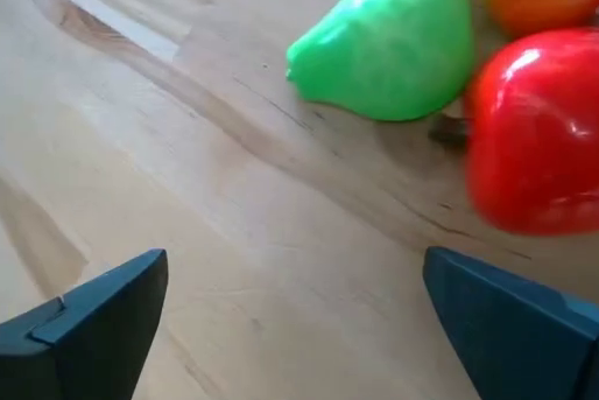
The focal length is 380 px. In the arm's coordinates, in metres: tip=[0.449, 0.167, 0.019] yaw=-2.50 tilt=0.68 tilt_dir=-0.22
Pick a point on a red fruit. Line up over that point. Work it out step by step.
Red fruit: at (551, 144)
Spot straight below the gripper: (327, 257)
Gap right in the picture ≈ 0.061 m
Gap up in the picture ≈ 0.027 m
Picture right, in the arm's axes = (cos(yaw), sin(yaw)) = (cos(-2.50), sin(-2.50)) = (-0.801, -0.598)
Picture up, in the arm's axes = (-sin(yaw), cos(yaw)) = (0.598, -0.801)
Move = gap right × picture right + gap up × picture up = 0.061 × (-0.801, -0.598) + 0.027 × (0.598, -0.801) = (-0.033, -0.058) m
Goal = tip + move = (0.449, 0.167) + (-0.033, -0.058) = (0.416, 0.109) m
Length of the move = √((-0.033)² + (-0.058)²) = 0.067 m
Lined up to begin with (within 0.02 m)? 0.067 ≥ 0.02, so no
